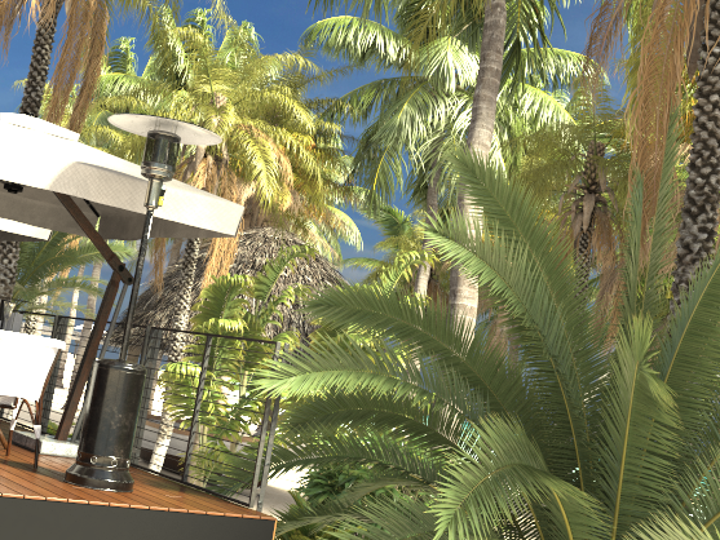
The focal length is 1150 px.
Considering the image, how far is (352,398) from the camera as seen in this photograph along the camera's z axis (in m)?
8.83

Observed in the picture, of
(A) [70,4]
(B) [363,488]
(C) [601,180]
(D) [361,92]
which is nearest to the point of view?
(B) [363,488]

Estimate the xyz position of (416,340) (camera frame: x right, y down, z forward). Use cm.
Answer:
(40, 49, 816)

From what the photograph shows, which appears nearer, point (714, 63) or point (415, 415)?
point (415, 415)

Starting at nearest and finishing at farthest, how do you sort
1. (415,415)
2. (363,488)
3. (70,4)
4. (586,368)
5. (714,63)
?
(586,368)
(415,415)
(363,488)
(714,63)
(70,4)

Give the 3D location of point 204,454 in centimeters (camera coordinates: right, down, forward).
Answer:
(-205, 242, 1518)

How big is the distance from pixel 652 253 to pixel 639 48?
5927 mm

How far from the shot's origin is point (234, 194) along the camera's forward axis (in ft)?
78.9

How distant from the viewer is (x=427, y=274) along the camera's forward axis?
32134 millimetres

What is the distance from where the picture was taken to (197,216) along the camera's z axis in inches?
295

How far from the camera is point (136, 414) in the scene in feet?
21.8

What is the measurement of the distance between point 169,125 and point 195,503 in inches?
88.5

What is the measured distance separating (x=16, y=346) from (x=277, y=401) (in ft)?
5.24

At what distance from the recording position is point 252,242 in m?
27.2

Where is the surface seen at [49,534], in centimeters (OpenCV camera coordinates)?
(-157, 133, 580)

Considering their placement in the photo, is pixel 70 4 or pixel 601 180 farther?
pixel 601 180

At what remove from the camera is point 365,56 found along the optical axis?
3292 cm

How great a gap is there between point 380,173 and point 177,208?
80.0ft

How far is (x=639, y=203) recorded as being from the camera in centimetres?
861

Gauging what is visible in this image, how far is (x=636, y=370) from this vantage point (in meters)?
6.23

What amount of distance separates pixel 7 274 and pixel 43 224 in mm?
12397

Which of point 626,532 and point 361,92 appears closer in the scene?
point 626,532

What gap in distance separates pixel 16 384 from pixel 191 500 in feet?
4.20
